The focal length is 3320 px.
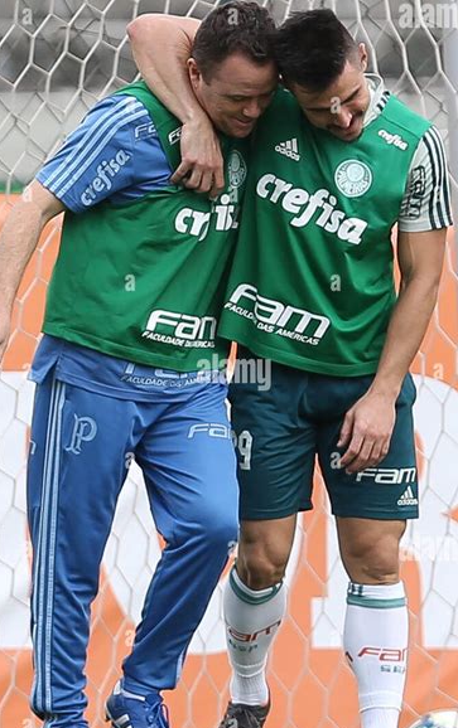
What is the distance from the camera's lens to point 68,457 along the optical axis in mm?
5710

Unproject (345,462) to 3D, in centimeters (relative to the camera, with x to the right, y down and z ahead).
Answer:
(20, 17, 583)

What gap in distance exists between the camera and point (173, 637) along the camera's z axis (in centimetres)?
580

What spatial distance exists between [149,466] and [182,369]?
0.20m

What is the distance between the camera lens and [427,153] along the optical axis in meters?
5.85

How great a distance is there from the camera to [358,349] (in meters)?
5.91

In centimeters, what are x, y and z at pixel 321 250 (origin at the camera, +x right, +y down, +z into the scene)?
(16, -20, 582)

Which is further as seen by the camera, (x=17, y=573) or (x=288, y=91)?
(x=17, y=573)

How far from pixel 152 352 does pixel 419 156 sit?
59 centimetres

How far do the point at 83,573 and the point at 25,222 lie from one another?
632 millimetres

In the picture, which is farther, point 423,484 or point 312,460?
point 423,484

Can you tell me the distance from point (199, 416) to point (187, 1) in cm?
295

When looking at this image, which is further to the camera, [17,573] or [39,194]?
[17,573]

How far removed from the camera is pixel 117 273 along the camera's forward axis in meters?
5.73

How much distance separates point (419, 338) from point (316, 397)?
0.25m

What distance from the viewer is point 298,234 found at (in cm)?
584

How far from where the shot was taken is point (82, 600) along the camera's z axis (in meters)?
5.77

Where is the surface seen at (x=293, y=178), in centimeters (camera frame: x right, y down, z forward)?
(11, -33, 585)

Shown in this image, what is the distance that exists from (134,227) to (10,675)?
243cm

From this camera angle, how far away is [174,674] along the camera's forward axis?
230 inches

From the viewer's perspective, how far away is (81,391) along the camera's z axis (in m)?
5.70
